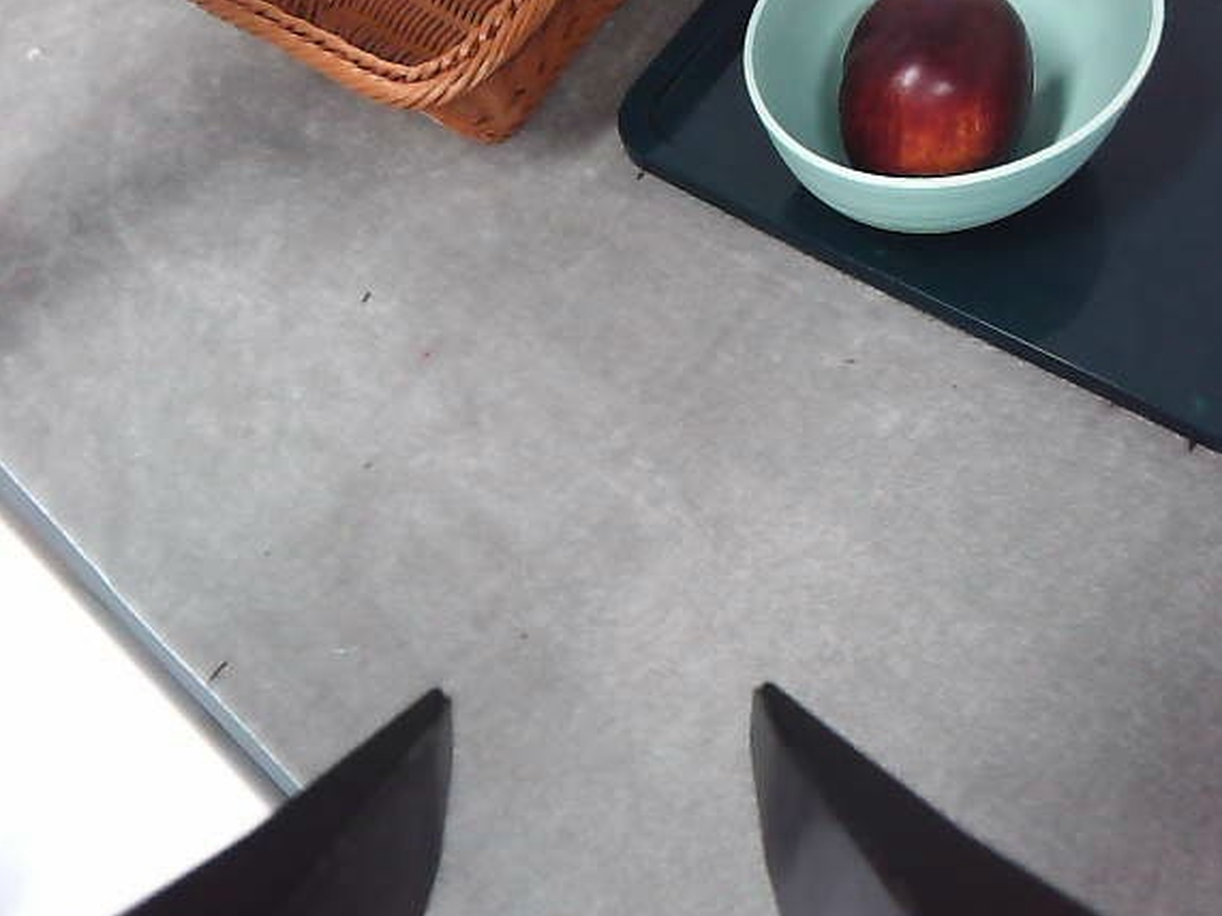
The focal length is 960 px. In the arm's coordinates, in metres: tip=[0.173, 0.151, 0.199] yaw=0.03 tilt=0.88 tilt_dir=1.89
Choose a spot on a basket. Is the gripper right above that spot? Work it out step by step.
Basket: pixel (463, 50)
Going straight down, the gripper lands at: (796, 855)
Error right in the image ~ -0.086 m
Error up in the image ~ 0.264 m
Image right, in the arm's axes = (cos(yaw), sin(yaw)) = (cos(0.03), sin(0.03)) = (1.000, 0.030)
Image up, in the arm's axes = (-sin(yaw), cos(yaw)) = (-0.030, 1.000)
Move = error right * image right + error up * image up = -0.086 * (1.000, 0.030) + 0.264 * (-0.030, 1.000) = (-0.094, 0.261) m
Target = tip + move = (0.173, 0.151) + (-0.094, 0.261) = (0.079, 0.412) m
Length of the move = sqrt((-0.094)**2 + 0.261**2) = 0.277 m
Lined up (within 0.02 m)? 0.277 >= 0.02, so no
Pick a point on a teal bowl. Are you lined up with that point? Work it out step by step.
Teal bowl: pixel (1096, 28)
Going straight down, the gripper lands at: (796, 855)
Error right in the image ~ 0.118 m
Error up in the image ~ 0.235 m
Image right, in the arm's axes = (cos(yaw), sin(yaw)) = (cos(0.03), sin(0.03)) = (1.000, 0.030)
Image up, in the arm's axes = (-sin(yaw), cos(yaw)) = (-0.030, 1.000)
Move = error right * image right + error up * image up = 0.118 * (1.000, 0.030) + 0.235 * (-0.030, 1.000) = (0.111, 0.239) m
Target = tip + move = (0.173, 0.151) + (0.111, 0.239) = (0.284, 0.390) m
Length of the move = sqrt(0.111**2 + 0.239**2) = 0.264 m
Lined up (within 0.02 m)? 0.264 >= 0.02, so no
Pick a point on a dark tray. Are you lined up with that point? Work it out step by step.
Dark tray: pixel (1124, 285)
Going straight down, the gripper lands at: (796, 855)
Error right in the image ~ 0.117 m
Error up in the image ~ 0.167 m
Image right, in the arm's axes = (cos(yaw), sin(yaw)) = (cos(0.03), sin(0.03)) = (1.000, 0.030)
Image up, in the arm's axes = (-sin(yaw), cos(yaw)) = (-0.030, 1.000)
Move = error right * image right + error up * image up = 0.117 * (1.000, 0.030) + 0.167 * (-0.030, 1.000) = (0.112, 0.171) m
Target = tip + move = (0.173, 0.151) + (0.112, 0.171) = (0.285, 0.322) m
Length of the move = sqrt(0.112**2 + 0.171**2) = 0.204 m
Lined up (within 0.02 m)? 0.204 >= 0.02, so no
